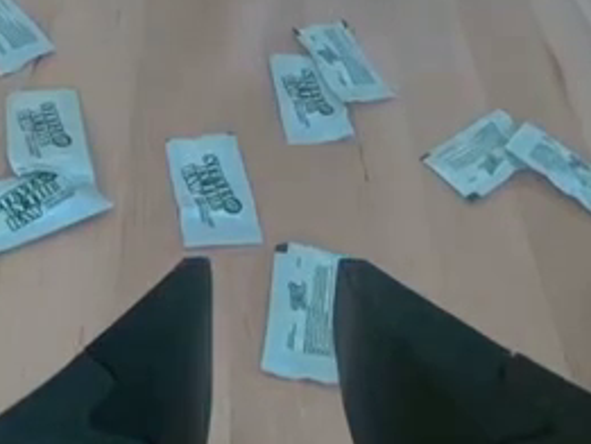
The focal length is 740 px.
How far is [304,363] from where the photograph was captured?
296 millimetres

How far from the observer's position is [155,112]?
0.357 meters

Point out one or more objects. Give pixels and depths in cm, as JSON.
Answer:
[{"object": "packet", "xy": [302, 311], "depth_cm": 30.9}]

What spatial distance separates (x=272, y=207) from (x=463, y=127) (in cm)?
11.8

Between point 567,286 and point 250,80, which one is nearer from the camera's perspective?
point 567,286

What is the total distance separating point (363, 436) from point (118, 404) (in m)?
0.042

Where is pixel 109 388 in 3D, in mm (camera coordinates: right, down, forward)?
(-17, 15, 66)

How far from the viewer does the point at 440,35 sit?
1.432ft

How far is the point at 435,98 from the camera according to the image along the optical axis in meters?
0.404

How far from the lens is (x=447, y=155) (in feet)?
1.243

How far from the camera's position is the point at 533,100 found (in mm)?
417

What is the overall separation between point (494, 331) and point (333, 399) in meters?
0.079

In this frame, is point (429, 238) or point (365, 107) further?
point (365, 107)

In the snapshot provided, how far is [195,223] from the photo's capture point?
1.063ft

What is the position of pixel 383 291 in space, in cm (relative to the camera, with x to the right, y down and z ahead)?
(1.1, 0.9, 9.7)

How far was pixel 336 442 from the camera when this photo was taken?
281 millimetres

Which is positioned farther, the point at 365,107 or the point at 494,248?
the point at 365,107

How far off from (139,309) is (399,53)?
35.9 cm
